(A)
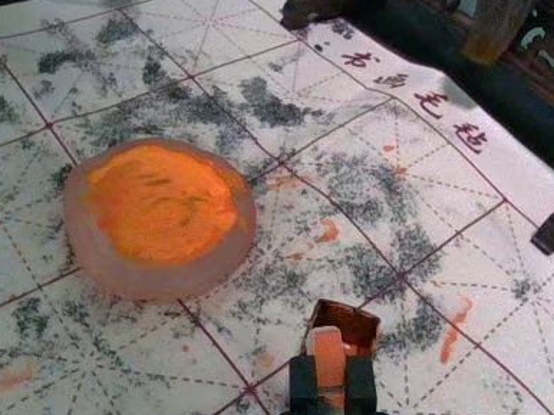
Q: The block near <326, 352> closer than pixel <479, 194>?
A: yes
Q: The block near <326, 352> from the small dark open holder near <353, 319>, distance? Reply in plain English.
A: Best guess: 70 millimeters.
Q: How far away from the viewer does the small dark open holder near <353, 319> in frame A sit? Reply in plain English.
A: 228 millimeters.
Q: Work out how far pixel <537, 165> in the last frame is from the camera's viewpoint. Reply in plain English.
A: It's 359 millimeters away.
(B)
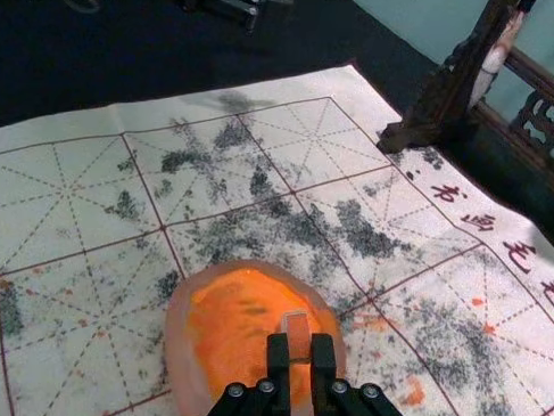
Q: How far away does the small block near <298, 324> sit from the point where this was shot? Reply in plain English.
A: Roughly 163 millimeters.
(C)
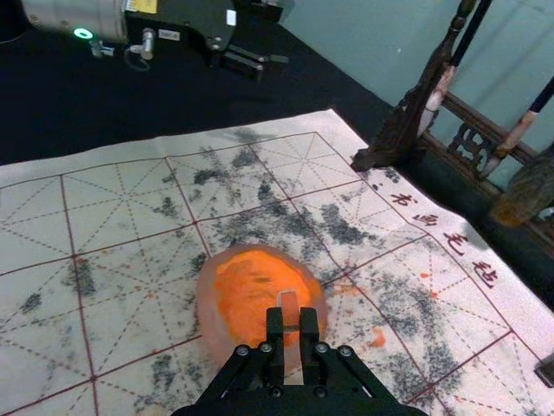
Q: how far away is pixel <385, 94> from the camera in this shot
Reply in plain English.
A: It's roughly 530 millimeters from the lens.
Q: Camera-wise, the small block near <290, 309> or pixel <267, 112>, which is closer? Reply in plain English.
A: The small block near <290, 309> is closer to the camera.
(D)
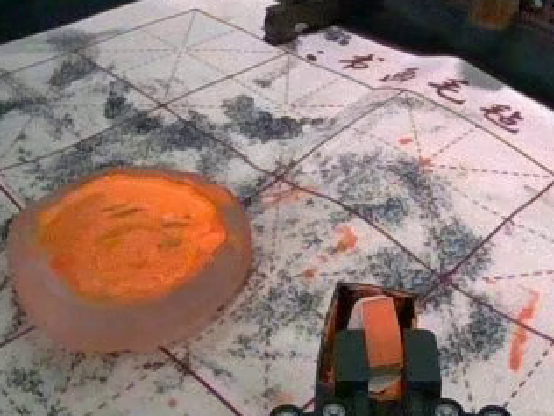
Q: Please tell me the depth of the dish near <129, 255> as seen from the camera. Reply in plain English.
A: Around 285 millimeters.
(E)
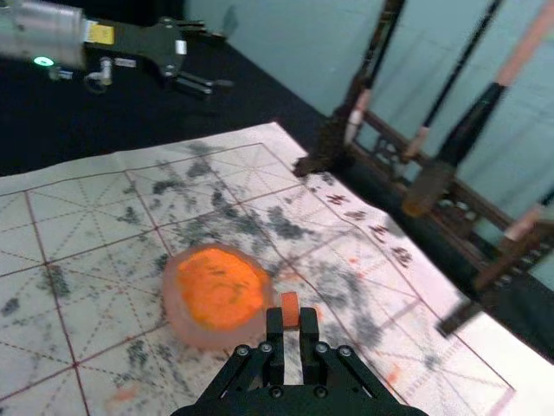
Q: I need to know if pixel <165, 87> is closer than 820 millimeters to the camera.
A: yes
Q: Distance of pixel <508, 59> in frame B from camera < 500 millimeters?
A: yes
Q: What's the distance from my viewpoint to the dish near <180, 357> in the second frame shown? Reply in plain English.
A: About 223 millimeters.
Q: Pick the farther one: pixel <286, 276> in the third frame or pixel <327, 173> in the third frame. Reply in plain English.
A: That's pixel <327, 173> in the third frame.
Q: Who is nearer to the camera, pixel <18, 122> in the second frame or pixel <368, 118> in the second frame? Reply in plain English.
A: Pixel <18, 122> in the second frame is the nearer one.
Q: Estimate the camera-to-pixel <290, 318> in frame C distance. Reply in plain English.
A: About 152 millimeters.
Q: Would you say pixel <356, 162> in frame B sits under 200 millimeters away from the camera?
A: no
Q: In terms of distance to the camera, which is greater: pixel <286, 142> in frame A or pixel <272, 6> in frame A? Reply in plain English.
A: I think pixel <272, 6> in frame A.
